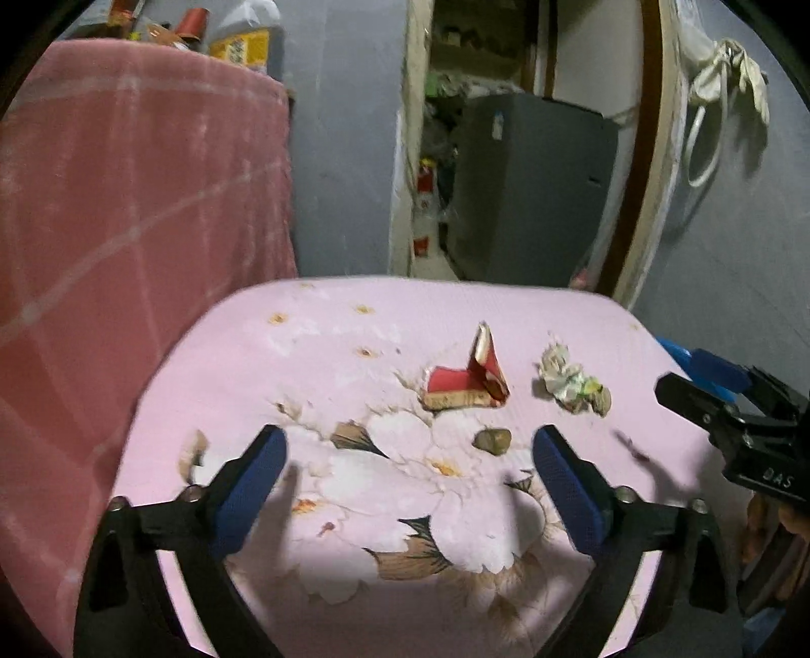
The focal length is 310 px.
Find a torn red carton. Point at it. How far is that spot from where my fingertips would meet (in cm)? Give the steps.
Where the fingertips would meet: at (406, 421), depth ~ 13.1 cm
Torn red carton: at (468, 380), depth ~ 17.9 cm
Ahead = object depth - fingertip depth = 17.9 - 13.1 = 4.8 cm
Right of the fingertips ~ 3.6 cm
Down from the fingertips ~ -1.2 cm
Distance = sqrt(ahead**2 + right**2 + down**2) = sqrt(4.8**2 + 3.6**2 + (-1.2)**2) = 6.1 cm
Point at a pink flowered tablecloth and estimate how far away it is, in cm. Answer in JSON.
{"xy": [314, 384], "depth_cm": 18.1}
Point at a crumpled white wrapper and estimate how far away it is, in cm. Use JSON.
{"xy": [565, 377], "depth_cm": 18.1}
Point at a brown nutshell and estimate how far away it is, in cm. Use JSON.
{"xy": [602, 402], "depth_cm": 17.7}
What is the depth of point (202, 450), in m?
0.13
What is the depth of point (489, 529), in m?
0.11
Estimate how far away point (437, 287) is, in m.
0.30
